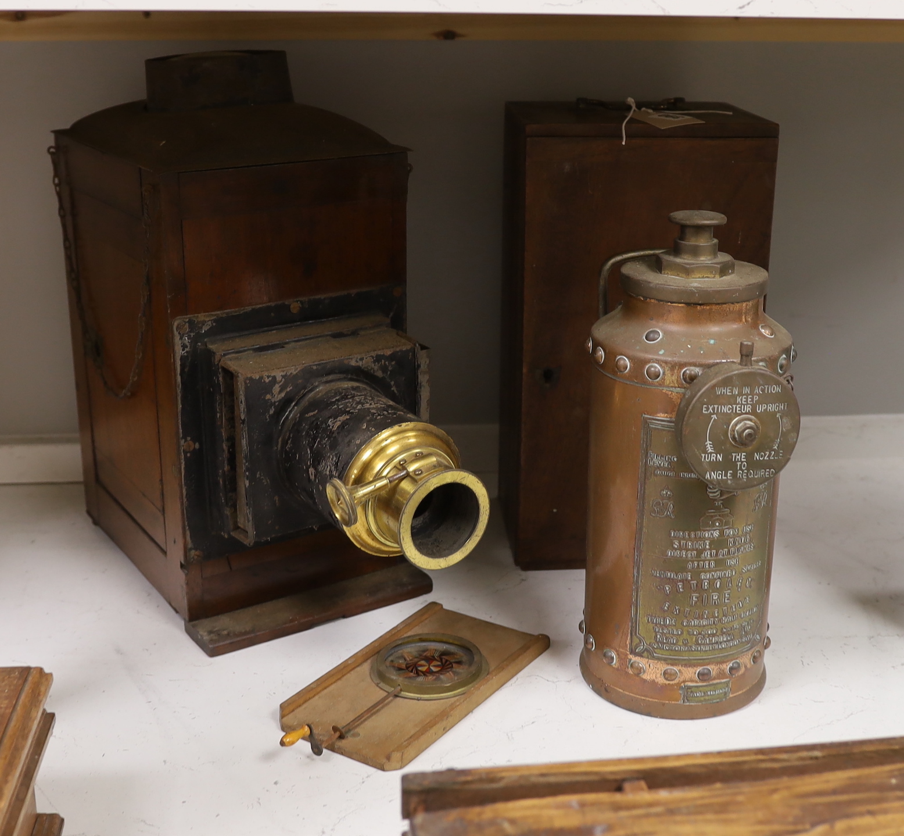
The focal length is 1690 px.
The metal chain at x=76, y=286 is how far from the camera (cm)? It's 132.9 cm away.
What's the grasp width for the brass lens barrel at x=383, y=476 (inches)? Probably around 3.6 in.
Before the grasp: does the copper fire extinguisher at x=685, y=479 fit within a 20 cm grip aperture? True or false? True
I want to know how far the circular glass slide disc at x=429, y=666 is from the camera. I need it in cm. 119.3 cm or so.
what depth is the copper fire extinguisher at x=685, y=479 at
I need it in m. Roughly 1.080 m from the viewpoint.
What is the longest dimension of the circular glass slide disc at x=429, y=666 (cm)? 8.3 cm end to end.
